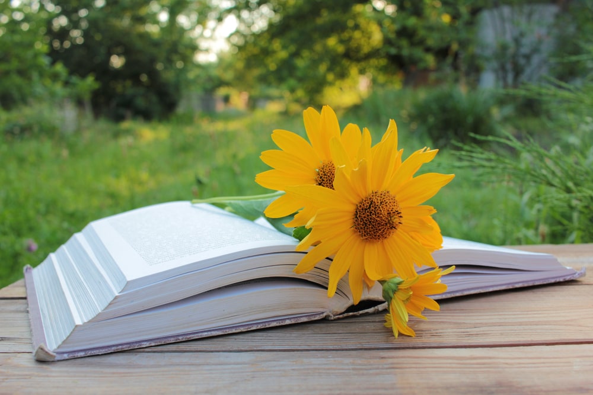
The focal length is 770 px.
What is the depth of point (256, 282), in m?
0.377
